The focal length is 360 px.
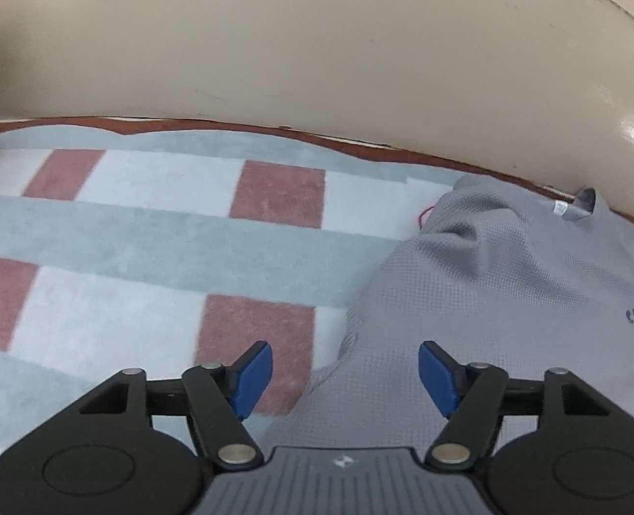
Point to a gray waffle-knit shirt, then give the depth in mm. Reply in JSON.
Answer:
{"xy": [523, 304], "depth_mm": 224}

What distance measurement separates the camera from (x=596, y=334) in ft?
0.721

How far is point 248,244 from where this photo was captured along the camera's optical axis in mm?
237

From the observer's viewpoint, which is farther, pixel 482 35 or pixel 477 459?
pixel 482 35

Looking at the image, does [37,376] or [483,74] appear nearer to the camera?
[37,376]

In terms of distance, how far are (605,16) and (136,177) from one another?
414mm

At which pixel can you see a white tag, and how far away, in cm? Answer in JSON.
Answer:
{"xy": [559, 208], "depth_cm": 29.7}

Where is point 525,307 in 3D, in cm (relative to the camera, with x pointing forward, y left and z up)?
(22.3, -14.5, -3.3)

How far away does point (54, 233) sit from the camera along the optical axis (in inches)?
8.46

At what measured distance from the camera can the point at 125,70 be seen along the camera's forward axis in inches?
11.71

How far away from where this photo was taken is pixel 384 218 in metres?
0.269

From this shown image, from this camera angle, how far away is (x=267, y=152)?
0.294 m

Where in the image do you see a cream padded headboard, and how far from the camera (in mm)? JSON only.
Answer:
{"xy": [337, 45], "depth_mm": 271}

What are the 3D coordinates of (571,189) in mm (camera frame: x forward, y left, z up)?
(335, -284, 81)

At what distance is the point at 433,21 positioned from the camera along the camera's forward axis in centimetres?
24.1

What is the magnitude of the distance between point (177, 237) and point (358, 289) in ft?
0.405

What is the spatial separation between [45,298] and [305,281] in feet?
0.567

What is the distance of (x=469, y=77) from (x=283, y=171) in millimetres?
182

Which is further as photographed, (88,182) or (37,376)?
(88,182)

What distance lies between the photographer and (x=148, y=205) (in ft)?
0.799
